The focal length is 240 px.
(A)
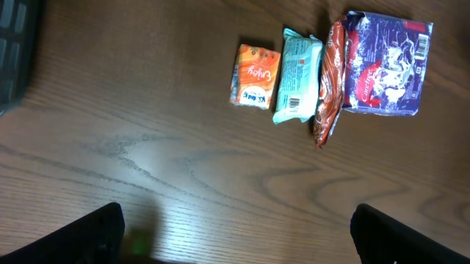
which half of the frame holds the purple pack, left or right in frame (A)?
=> Right
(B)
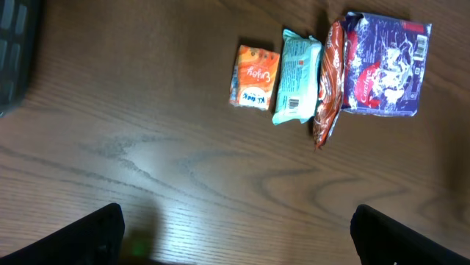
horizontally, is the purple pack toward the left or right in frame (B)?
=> Right
